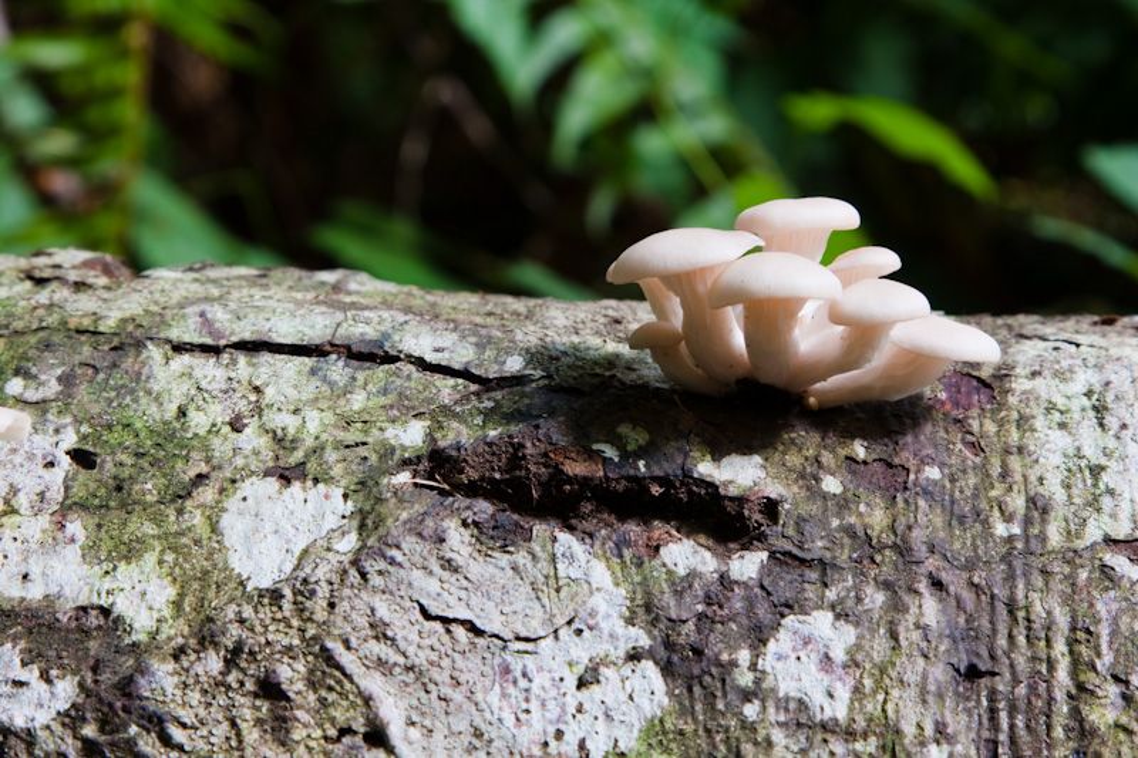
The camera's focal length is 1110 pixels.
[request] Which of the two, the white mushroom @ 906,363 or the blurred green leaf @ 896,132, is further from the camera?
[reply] the blurred green leaf
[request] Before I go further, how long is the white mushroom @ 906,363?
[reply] 38 mm
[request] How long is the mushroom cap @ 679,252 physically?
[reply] 28 mm
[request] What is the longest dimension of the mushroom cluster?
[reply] 78 mm
